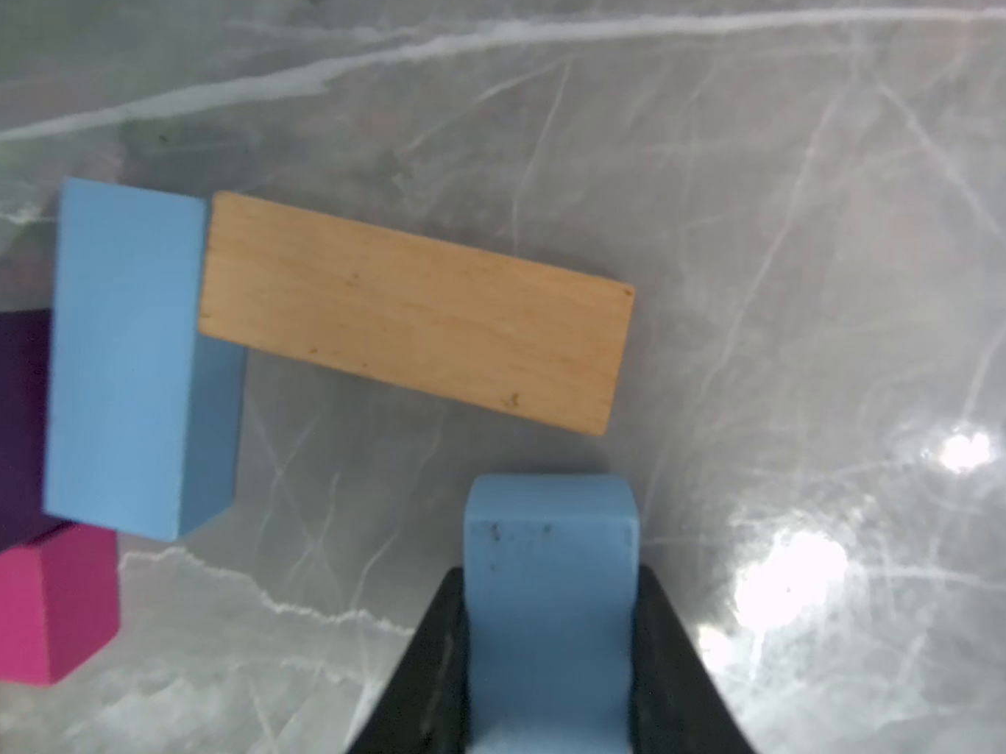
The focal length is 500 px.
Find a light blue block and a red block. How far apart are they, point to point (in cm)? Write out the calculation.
Light blue block: pixel (148, 384), depth ≈ 9.1 cm
Red block: pixel (15, 620), depth ≈ 9.8 cm
Difference in the image plane ≈ 5.4 cm
Depth difference = 9.8 - 9.1 = 0.7 cm
Total distance = √(difference in the image plane² + depth difference²) = √(5.4² + 0.7²) = 5.4 cm
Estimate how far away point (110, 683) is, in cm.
11.5
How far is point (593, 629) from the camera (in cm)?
7.8
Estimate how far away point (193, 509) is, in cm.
9.7
